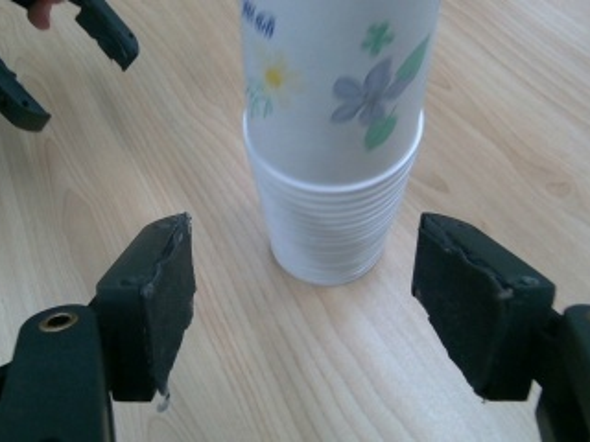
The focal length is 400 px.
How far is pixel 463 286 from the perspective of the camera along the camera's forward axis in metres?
0.080

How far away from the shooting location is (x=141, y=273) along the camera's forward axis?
0.228 feet

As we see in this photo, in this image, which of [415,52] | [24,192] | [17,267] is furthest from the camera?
[24,192]

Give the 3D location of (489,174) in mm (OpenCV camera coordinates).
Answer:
(128, -31, 271)

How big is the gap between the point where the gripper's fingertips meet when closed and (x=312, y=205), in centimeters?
5.2

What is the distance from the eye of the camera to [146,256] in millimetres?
76

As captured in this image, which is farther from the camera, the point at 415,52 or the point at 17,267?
the point at 17,267

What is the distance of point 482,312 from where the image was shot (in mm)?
75

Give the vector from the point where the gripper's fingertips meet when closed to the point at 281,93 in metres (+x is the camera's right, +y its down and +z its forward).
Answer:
(-0.007, -0.045, 0.008)

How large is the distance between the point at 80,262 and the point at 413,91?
0.231 metres

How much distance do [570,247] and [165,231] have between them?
249 millimetres

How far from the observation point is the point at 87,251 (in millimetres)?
261

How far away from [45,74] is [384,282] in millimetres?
339

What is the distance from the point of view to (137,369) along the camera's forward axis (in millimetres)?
68

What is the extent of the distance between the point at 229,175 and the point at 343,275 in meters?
0.111

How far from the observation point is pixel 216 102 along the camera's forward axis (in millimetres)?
315

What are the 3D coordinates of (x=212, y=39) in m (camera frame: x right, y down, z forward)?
(-0.073, -0.161, 0.350)

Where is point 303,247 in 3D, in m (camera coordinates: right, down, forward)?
(0.004, 0.013, 0.199)

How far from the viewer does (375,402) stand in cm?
21.1

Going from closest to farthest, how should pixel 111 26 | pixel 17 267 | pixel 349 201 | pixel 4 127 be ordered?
pixel 349 201, pixel 111 26, pixel 17 267, pixel 4 127

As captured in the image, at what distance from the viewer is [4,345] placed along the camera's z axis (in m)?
0.234

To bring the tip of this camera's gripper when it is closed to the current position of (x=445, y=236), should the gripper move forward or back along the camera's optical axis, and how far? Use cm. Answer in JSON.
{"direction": "back", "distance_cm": 2.5}

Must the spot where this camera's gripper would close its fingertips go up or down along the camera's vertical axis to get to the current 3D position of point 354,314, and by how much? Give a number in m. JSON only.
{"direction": "down", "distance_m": 0.047}

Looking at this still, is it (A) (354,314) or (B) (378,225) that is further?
(A) (354,314)

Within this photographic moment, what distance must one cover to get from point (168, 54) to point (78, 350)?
342 mm

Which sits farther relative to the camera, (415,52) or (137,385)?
(415,52)

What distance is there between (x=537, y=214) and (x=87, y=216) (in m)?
0.296
